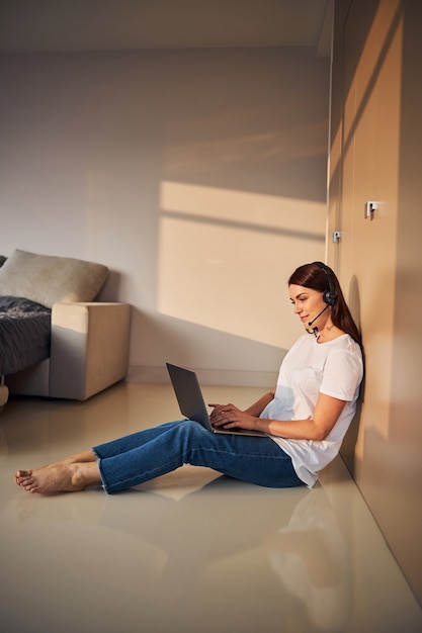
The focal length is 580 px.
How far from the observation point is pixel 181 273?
450 centimetres

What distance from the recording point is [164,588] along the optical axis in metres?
1.25

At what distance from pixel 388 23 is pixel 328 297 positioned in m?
0.82

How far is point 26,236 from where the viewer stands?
462 cm

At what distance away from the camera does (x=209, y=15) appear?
3963mm

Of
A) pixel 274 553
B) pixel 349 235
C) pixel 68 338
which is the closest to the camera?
pixel 274 553

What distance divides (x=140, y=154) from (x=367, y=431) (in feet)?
10.8

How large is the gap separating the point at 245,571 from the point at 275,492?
0.61 m

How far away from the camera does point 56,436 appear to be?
105 inches

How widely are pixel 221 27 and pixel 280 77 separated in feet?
1.90

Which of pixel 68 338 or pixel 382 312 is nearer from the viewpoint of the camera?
pixel 382 312

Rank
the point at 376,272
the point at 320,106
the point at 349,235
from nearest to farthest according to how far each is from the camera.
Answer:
the point at 376,272, the point at 349,235, the point at 320,106

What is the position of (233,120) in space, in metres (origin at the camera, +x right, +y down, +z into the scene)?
(0.17, -1.50, 4.45)

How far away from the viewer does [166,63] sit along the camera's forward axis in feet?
14.7

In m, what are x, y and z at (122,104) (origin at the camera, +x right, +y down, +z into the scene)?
(-0.69, -1.65, 4.54)

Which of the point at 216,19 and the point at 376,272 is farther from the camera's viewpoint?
the point at 216,19

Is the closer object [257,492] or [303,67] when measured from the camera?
[257,492]

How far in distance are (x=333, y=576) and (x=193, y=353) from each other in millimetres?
3202

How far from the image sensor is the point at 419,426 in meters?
1.26

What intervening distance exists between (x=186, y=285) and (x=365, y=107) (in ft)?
8.54

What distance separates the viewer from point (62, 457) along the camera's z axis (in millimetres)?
2311

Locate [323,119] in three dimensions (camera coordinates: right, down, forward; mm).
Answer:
(841, -1474, 4355)

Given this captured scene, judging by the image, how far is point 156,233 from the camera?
4.52m
